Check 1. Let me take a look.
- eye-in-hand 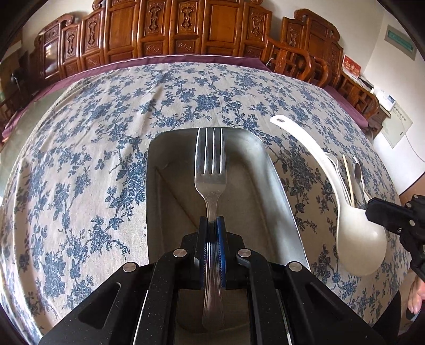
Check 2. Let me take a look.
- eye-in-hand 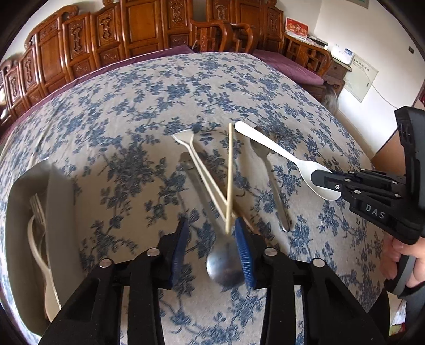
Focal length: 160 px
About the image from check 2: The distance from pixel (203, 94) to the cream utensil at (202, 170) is 185 millimetres.
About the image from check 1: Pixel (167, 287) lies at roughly 55 millimetres from the camera.
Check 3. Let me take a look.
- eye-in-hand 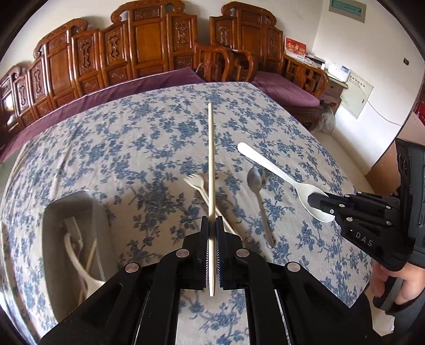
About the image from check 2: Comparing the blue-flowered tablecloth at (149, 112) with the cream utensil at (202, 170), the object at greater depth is the blue-flowered tablecloth.
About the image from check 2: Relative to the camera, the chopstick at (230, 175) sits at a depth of 185 millimetres.
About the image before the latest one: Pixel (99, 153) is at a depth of 195 millimetres.
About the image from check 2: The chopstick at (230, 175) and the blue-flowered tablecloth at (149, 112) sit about 181 millimetres from each other.
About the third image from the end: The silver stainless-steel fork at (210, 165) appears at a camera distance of 152 millimetres.
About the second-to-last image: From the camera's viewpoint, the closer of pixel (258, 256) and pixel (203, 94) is pixel (258, 256).
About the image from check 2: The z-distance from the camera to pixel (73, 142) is 204 millimetres.
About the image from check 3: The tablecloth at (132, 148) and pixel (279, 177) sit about 314 millimetres from each other.
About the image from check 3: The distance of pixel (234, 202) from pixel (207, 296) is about 154 millimetres.
